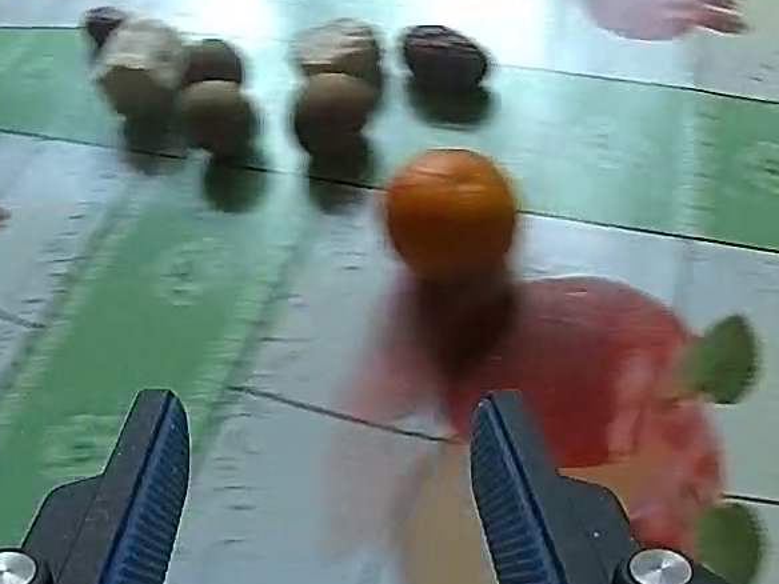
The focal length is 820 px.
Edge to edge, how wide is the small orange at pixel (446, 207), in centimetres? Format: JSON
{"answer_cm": 3.1}
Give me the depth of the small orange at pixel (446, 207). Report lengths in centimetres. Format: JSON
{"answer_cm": 18.5}
